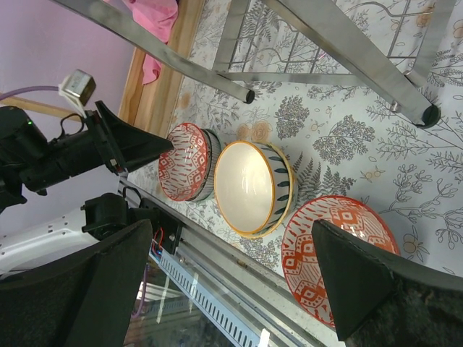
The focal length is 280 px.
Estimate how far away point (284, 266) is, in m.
0.297
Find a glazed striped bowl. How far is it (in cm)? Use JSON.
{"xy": [251, 176], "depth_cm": 37.7}
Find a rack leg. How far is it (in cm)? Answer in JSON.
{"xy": [317, 18], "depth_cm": 14.2}
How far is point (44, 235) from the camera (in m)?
0.505
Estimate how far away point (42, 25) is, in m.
0.671
